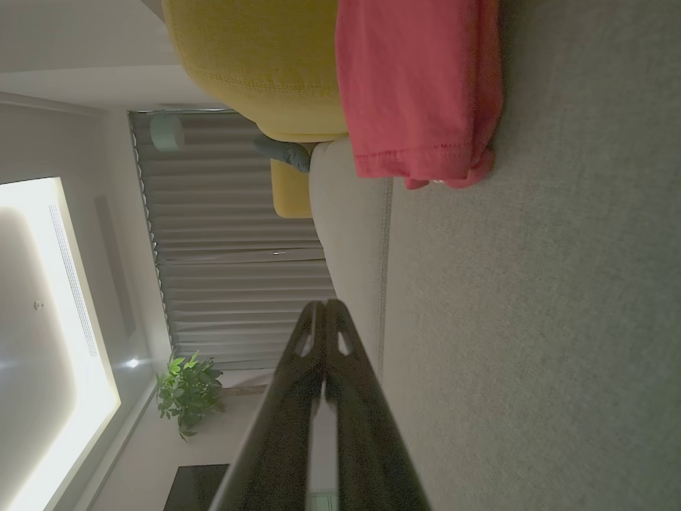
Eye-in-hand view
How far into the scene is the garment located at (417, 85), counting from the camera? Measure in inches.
7.7 in.

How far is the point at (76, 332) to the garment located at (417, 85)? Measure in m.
3.977 m.

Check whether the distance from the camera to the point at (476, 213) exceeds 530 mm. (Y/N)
N.

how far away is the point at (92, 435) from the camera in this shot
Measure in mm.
3048 mm.

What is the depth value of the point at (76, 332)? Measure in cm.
312.8 cm.

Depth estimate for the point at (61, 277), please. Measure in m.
2.956 m.

